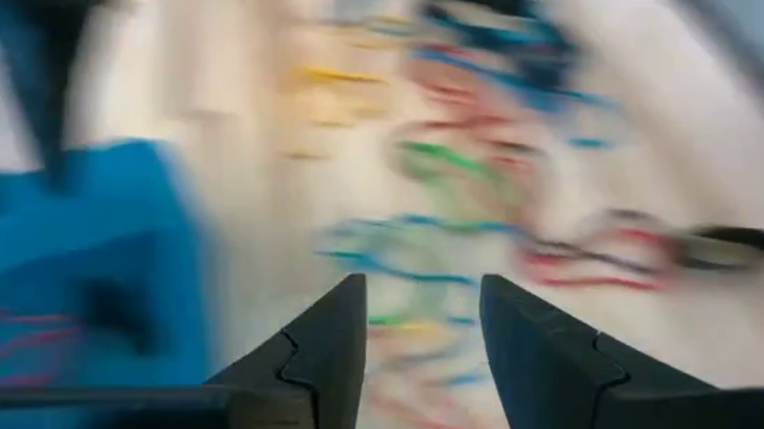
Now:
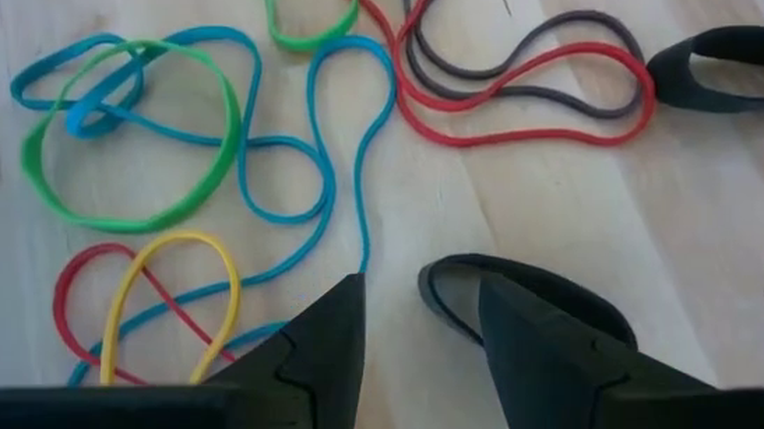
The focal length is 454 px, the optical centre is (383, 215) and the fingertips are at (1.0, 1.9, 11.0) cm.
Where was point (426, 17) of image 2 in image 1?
[537, 214]
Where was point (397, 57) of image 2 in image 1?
[523, 237]
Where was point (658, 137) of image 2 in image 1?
[677, 285]
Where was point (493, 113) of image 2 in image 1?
[574, 268]
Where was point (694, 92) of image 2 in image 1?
[694, 261]
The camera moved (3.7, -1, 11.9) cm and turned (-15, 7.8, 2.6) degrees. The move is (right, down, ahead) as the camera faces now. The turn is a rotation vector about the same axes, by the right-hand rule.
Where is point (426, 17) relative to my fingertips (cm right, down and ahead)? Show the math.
Match in image 1: (537, 214)
Lens distortion: small
With the camera's turn undone = (537, 214) rotated by (15, -7.8, -2.6) degrees = (472, 89)
Parallax in y = 89 − 17 = 72 px
Pixels from centre = 89 − 215 = -126 px
Depth = (focal length × move down − pixels from centre × move ahead) / parallax = (454 × (-1) − (-126) × 11.9) / 72 = (-454 − (-1499.4)) / 72 = 1045.4 / 72 = 14.5 cm
Right of the camera = (x − centre x) × depth / focal length = (426 − 383) × 14.5 / 454 = 1.4 cm
Down from the camera = (y − centre y) × depth / focal length = (17 − 215) × 14.5 / 454 = -6.3 cm
From the fingertips = (right, down, depth) − fingertips = (1.4, -6.3, 14.5) − (1.0, 1.9, 11.0) = (0.4, -8.2, 3.5) cm
Is that point where the fingertips would close? no
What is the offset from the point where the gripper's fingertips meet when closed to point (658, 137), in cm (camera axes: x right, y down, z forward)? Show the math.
Match in image 1: (677, 285)
Lens distortion: too large to triangulate
Depth ≈ 14.3 cm
Right of the camera = (x − centre x) × depth / focal length = (658 − 383) × 14.3 / 454 = 8.7 cm
Down from the camera = (y − centre y) × depth / focal length = (137 − 215) × 14.3 / 454 = -2.5 cm
From the fingertips = (right, down, depth) − fingertips = (8.7, -2.5, 14.3) − (1.0, 1.9, 11.0) = (7.7, -4.4, 3.3) cm
Is that point where the fingertips would close? no
